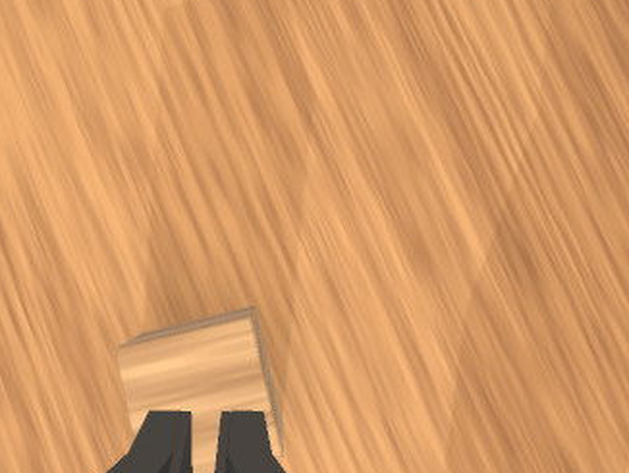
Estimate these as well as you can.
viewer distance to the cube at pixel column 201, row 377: 211 mm
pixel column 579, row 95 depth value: 267 mm
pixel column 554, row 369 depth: 264 mm
